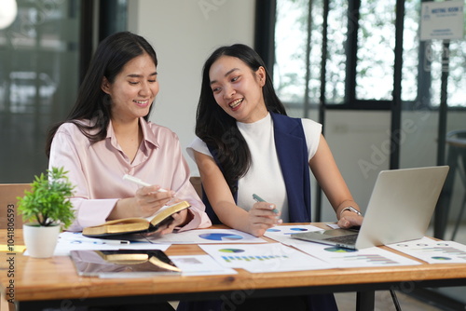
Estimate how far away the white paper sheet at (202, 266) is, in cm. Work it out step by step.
Opposite edges: (169, 256), (236, 273)
Physical span ≈ 16.0 cm
Apparent span = √((236 - 169)² + (273 - 256)²) = 69 px
Focal length ≈ 910 px
Distance = focal length × physical span / apparent span = 910 × 16.0 / 69 = 211.0 cm
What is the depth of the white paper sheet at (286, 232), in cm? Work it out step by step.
Opposite edges: (266, 230), (323, 230)
Physical span ≈ 16.6 cm
Apparent span = 323 - 266 = 57 px
Distance = focal length × physical span / apparent span = 910 × 16.6 / 57 = 265.0 cm
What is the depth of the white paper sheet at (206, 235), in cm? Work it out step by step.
Opposite edges: (147, 239), (260, 237)
Physical span ≈ 31.2 cm
Apparent span = √((260 - 147)² + (239 - 237)²) = 113 px
Distance = focal length × physical span / apparent span = 910 × 31.2 / 113 = 251.3 cm
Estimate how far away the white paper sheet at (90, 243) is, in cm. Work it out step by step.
Opposite edges: (55, 250), (170, 244)
Physical span ≈ 29.7 cm
Apparent span = √((170 - 55)² + (250 - 244)²) = 115 px
Distance = focal length × physical span / apparent span = 910 × 29.7 / 115 = 235.0 cm
